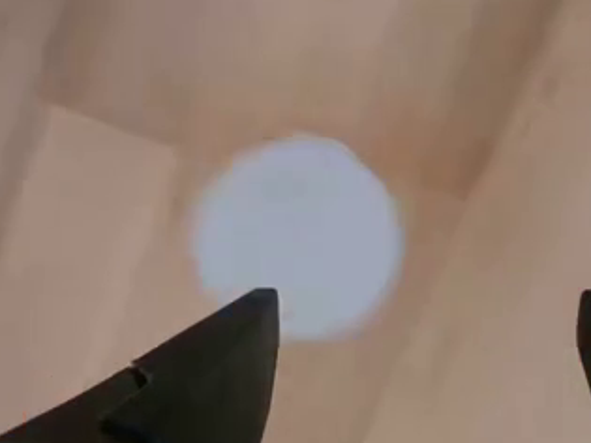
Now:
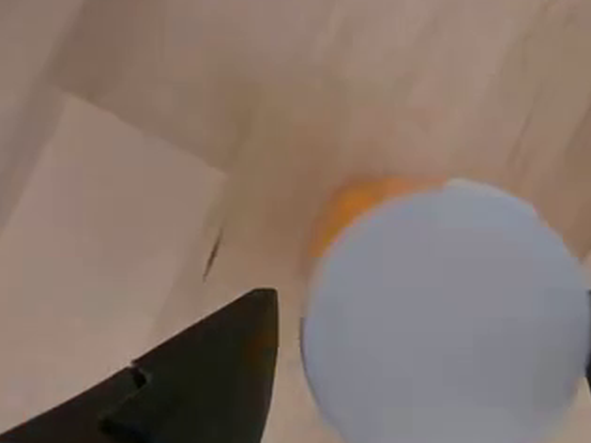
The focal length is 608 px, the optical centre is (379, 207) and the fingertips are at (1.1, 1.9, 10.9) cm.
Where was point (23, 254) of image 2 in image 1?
[32, 233]
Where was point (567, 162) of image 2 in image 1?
[444, 120]
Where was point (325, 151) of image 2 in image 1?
[251, 126]
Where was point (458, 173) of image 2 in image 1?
[357, 136]
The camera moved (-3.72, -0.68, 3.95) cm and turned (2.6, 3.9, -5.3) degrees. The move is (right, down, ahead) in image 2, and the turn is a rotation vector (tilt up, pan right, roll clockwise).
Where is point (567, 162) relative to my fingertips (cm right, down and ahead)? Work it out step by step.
Same point in image 1: (444, 120)
Lens distortion: small
Without the rotation = (444, 120) rotated by (-2.6, -3.9, 5.3) degrees = (409, 153)
Shift in x = 409 - 567 = -158 px
Pixels from centre = 409 - 379 = 30 px
Depth = (focal length * move right - pixels from centre * move ahead) / shift = (608 * (-3.72) - 30 * 3.95) / (-158) = (-2261.76 - 118.5) / (-158) = -2380.26 / (-158) = 15.1 cm
Right of the camera = (x - centre x) * depth / focal length = (567 - 379) * 15.1 / 608 = 4.7 cm
Down from the camera = (y - centre y) * depth / focal length = (162 - 207) * 15.1 / 608 = -1.1 cm
From the fingertips = (right, down, depth) - fingertips = (4.7, -1.1, 15.1) - (1.1, 1.9, 10.9) = (3.6, -3.0, 4.2) cm
Between the fingers? no
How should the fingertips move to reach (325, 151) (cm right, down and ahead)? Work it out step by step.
Same point in image 1: (251, 126)
Lens distortion: small
Without the rotation = (251, 126) rotated by (-2.6, -3.9, 5.3) degrees = (215, 139)
Shift in x = 215 - 325 = -110 px
Pixels from centre = 215 - 379 = -164 px
Depth = (focal length * move right - pixels from centre * move ahead) / shift = (608 * (-3.72) - (-164) * 3.95) / (-110) = (-2261.76 - (-647.8)) / (-110) = -1613.96 / (-110) = 14.7 cm
Right of the camera = (x - centre x) * depth / focal length = (325 - 379) * 14.7 / 608 = -1.3 cm
Down from the camera = (y - centre y) * depth / focal length = (151 - 207) * 14.7 / 608 = -1.4 cm
From the fingertips = (right, down, depth) - fingertips = (-1.3, -1.4, 14.7) - (1.1, 1.9, 10.9) = (-2.4, -3.3, 3.8) cm
Between the fingers? no
